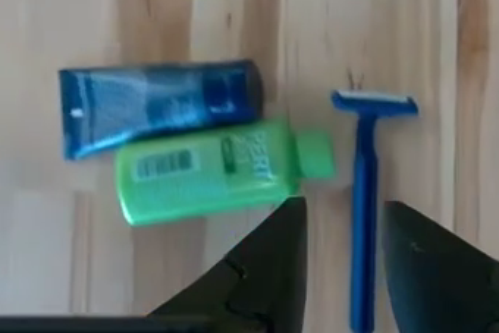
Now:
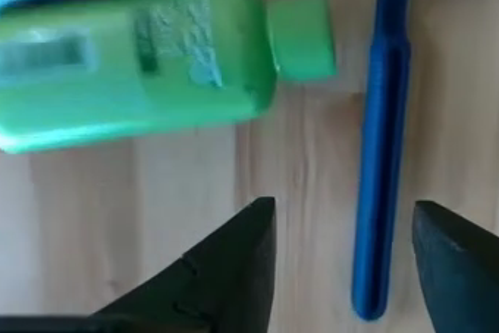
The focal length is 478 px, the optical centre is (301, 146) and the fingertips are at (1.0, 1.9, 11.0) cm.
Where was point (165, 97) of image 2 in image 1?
[237, 187]
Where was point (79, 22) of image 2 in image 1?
[190, 144]
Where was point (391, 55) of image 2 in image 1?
[367, 163]
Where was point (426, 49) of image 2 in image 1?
[387, 160]
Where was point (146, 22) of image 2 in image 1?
[228, 144]
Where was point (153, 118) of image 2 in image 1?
[227, 201]
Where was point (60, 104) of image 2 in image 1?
[174, 192]
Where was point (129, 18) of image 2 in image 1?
[220, 141]
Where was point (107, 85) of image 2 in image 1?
[204, 180]
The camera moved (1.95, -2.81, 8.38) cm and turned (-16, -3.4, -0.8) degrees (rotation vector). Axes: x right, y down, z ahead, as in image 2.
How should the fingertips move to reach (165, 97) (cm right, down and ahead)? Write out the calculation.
Same point in image 1: (237, 187)
Lens distortion: small
Corrected for the turn = (237, 187) rotated by (16, 3.4, 0.8) degrees = (265, 52)
Shift in x = 265 - 165 = 100 px
Pixels from centre = 265 - 301 = -36 px
Depth = (focal length · move right - pixels from centre · move ahead) / shift = (478 · 1.95 - (-36) · 8.38) / 100 = (932.1 - (-301.68)) / 100 = 1233.78 / 100 = 12.3 cm
Right of the camera = (x - centre x) · depth / focal length = (165 - 301) · 12.3 / 478 = -3.5 cm
Down from the camera = (y - centre y) · depth / focal length = (97 - 146) · 12.3 / 478 = -1.3 cm
Offset = (right, down, depth) - fingertips = (-3.5, -1.3, 12.3) - (1.0, 1.9, 11.0) = (-4.5, -3.2, 1.3) cm
Between the fingers? no
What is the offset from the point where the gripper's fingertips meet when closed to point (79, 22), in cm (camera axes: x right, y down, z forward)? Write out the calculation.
Same point in image 1: (190, 144)
Lens distortion: small
Corrected for the turn = (190, 144) rotated by (16, 3.4, 0.8) degrees = (217, 6)
Shift in x = 217 - 79 = 138 px
Pixels from centre = 217 - 301 = -84 px
Depth = (focal length · move right - pixels from centre · move ahead) / shift = (478 · 1.95 - (-84) · 8.38) / 138 = (932.1 - (-703.92)) / 138 = 1636.02 / 138 = 11.9 cm
Right of the camera = (x - centre x) · depth / focal length = (79 - 301) · 11.9 / 478 = -5.5 cm
Down from the camera = (y - centre y) · depth / focal length = (22 - 146) · 11.9 / 478 = -3.1 cm
Offset = (right, down, depth) - fingertips = (-5.5, -3.1, 11.9) - (1.0, 1.9, 11.0) = (-6.5, -5.0, 0.9) cm
Between the fingers? no
